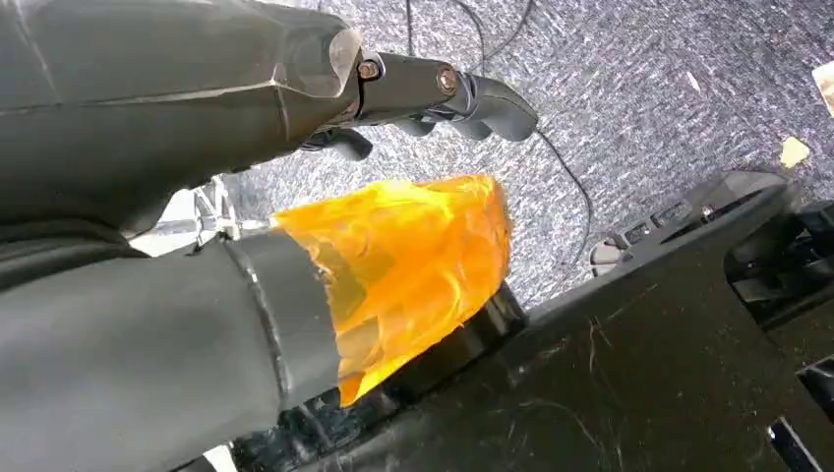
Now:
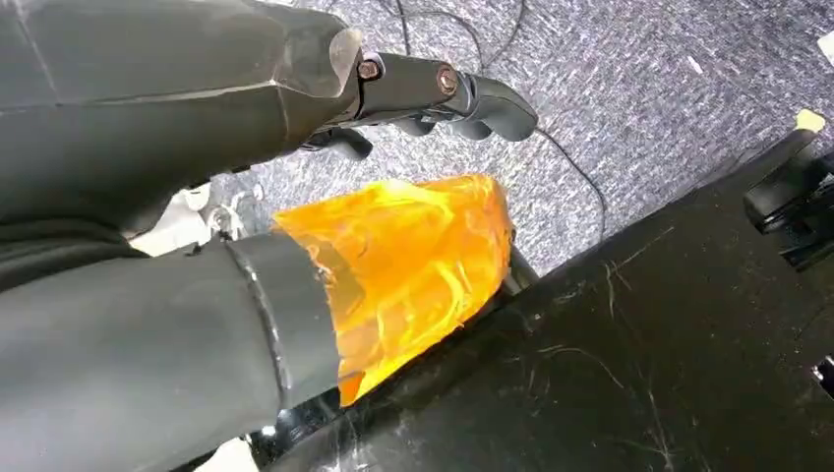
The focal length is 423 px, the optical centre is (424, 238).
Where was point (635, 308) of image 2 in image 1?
[613, 365]
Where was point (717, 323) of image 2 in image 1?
[686, 382]
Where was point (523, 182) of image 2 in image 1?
[514, 179]
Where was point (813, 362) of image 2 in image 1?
[767, 422]
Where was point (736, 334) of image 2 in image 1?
[702, 394]
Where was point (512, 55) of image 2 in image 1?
[515, 50]
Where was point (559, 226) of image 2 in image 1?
[544, 226]
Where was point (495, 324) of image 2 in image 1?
[481, 374]
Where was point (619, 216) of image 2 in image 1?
[603, 222]
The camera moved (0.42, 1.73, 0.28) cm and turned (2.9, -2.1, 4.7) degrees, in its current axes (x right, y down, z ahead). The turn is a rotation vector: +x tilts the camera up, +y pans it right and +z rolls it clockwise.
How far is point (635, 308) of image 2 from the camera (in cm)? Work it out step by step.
Same point in image 1: (613, 365)
Lens distortion: small
Without the rotation = (613, 365) rotated by (-2.9, 2.1, -4.7) degrees = (646, 374)
Shift in y = 374 - 308 = 66 px
Pixels from centre = 374 - 238 = 136 px
Depth = (focal length × move down - pixels from centre × move ahead) / shift = (423 × 1.73 - 136 × 0.28) / 66 = (731.79 - 38.08) / 66 = 693.71 / 66 = 10.5 cm
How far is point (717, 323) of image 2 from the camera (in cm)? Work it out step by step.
Same point in image 1: (686, 382)
Lens distortion: small
Without the rotation = (686, 382) rotated by (-2.9, 2.1, -4.7) degrees = (725, 386)
Shift in y = 386 - 323 = 63 px
Pixels from centre = 386 - 238 = 148 px
Depth = (focal length × move down - pixels from centre × move ahead) / shift = (423 × 1.73 - 148 × 0.28) / 63 = (731.79 - 41.44) / 63 = 690.35 / 63 = 11.0 cm
